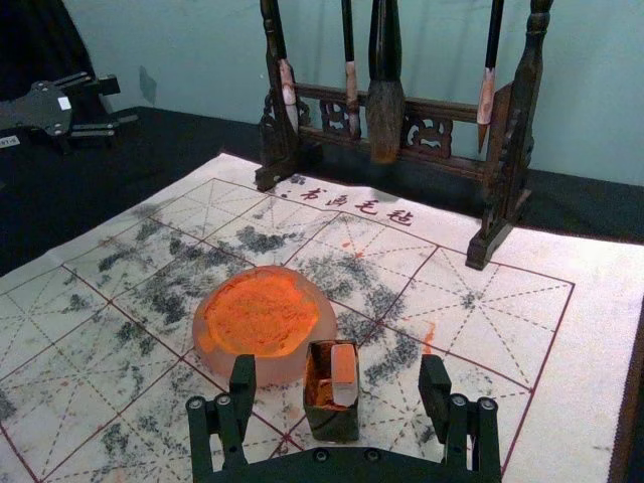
Q: what depth is the orange ink at (260,315) at
Round it. Use a full sentence.
A: The range from the camera to the orange ink at (260,315) is 27 centimetres.
Q: Taking depth into account, what's the distance between the orange ink at (260,315) and the spot at (553,51)? Round it. Use a full sentence.
A: Going straight from the orange ink at (260,315) to the spot at (553,51) covers 34 centimetres.
Q: What's the length of the vector from the spot at (373,396) to the spot at (569,187)? Round it. Use a full sentence.
A: The spot at (373,396) and the spot at (569,187) are 28 centimetres apart.
Q: Depth to the spot at (370,414), please. Round it. Use a full sentence.
A: The camera is separated from the spot at (370,414) by 22 centimetres.
Q: Of the spot at (373,396) and the spot at (569,187), which sits deeper in the scene? Use a full sentence.
A: Measured from the camera, the farther of the spot at (373,396) and the spot at (569,187) is the spot at (569,187).
Q: How far is the spot at (224,291) from the spot at (370,414)? Round it. Use a full sentence.
A: As the crow flies, the spot at (224,291) to the spot at (370,414) is 14 centimetres.
